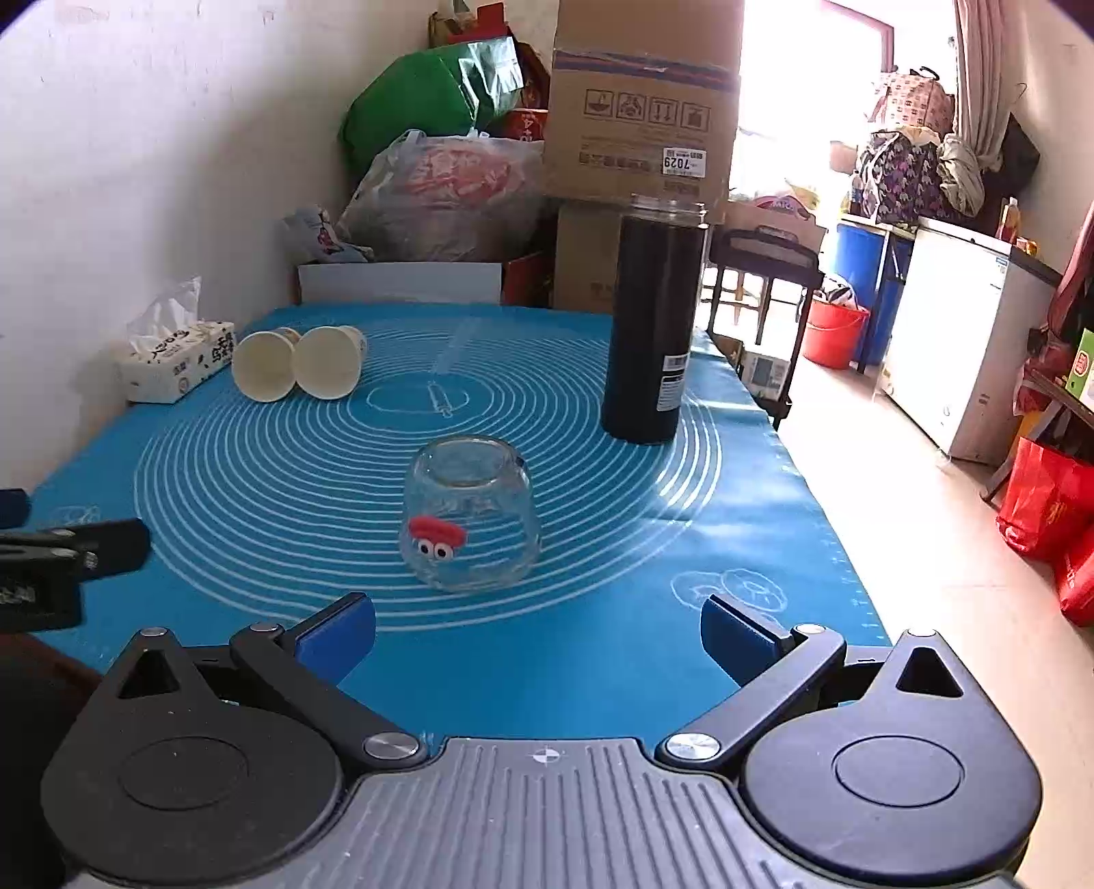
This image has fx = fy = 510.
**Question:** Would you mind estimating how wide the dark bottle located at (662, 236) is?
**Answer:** 0.060 meters

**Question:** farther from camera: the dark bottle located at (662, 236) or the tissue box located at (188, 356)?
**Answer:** the tissue box

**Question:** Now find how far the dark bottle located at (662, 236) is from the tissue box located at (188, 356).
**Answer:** 0.476 meters

